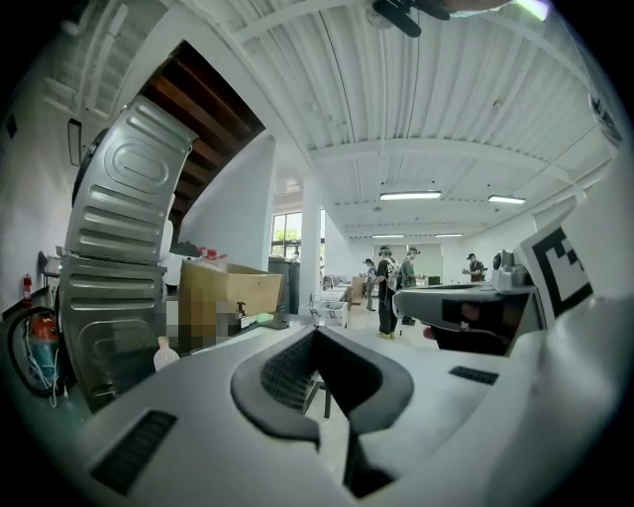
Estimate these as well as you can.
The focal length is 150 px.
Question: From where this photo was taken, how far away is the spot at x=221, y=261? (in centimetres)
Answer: 91.7 centimetres.

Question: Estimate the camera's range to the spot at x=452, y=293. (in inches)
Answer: 3.8 inches.

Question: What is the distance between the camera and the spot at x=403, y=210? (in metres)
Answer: 3.588 metres.

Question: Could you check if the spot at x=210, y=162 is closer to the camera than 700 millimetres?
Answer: No.

